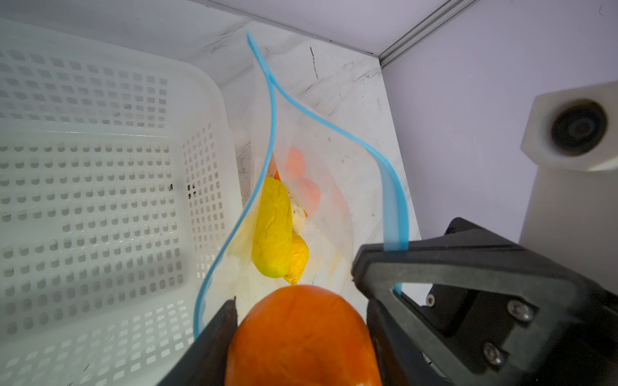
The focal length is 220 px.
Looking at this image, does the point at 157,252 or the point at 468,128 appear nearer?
the point at 157,252

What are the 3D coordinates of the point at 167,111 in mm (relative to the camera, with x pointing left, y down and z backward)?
(159, -86, -254)

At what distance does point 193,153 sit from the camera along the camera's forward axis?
0.266 meters

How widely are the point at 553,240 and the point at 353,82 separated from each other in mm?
539

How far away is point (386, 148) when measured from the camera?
0.605 m

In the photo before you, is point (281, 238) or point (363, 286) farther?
point (281, 238)

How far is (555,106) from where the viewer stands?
3.96 inches

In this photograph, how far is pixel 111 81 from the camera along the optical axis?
204mm

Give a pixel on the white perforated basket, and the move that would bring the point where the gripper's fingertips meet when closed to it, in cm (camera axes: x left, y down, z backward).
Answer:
(100,167), offset (22.9, -7.6, -15.2)

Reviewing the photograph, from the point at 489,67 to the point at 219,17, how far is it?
1.964ft

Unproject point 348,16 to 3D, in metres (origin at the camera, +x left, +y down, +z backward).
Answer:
(-0.103, -0.371, -0.494)

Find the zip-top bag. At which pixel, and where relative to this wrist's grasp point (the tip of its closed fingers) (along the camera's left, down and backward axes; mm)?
(334,151), offset (-70, -132, -387)

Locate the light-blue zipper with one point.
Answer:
[273, 127]

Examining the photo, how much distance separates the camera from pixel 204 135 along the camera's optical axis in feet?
0.813

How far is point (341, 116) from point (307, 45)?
162 millimetres

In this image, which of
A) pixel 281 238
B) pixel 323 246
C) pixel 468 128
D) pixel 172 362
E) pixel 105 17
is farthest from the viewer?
pixel 468 128

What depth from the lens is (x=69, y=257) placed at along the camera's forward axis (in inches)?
8.84

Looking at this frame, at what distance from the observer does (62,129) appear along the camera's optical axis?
0.230m

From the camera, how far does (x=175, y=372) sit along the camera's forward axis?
6.0 cm

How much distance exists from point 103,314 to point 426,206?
739 mm
